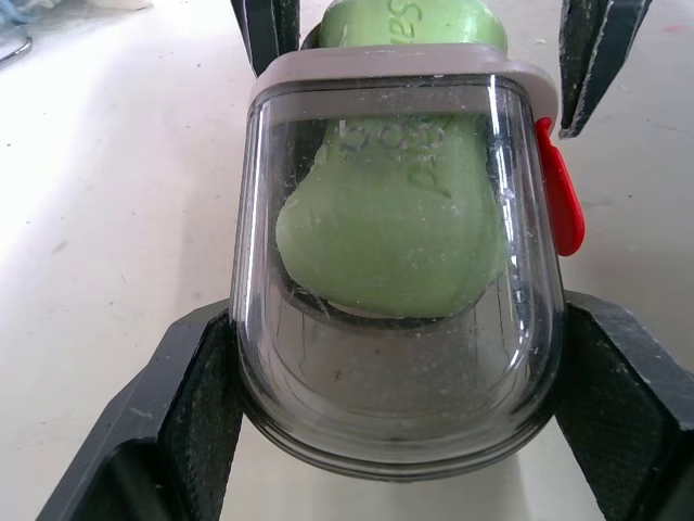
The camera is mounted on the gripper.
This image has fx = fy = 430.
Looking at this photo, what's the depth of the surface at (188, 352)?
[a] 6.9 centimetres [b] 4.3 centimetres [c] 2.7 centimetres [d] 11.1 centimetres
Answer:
[a]
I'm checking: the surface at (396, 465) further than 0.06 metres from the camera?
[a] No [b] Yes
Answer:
[b]
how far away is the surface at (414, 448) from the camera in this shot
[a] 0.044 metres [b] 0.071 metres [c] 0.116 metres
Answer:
[b]
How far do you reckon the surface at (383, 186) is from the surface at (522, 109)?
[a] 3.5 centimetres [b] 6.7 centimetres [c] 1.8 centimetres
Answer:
[a]
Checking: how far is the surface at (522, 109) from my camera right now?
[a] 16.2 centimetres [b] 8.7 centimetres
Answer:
[b]
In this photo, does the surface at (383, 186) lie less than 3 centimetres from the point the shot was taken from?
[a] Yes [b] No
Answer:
[b]
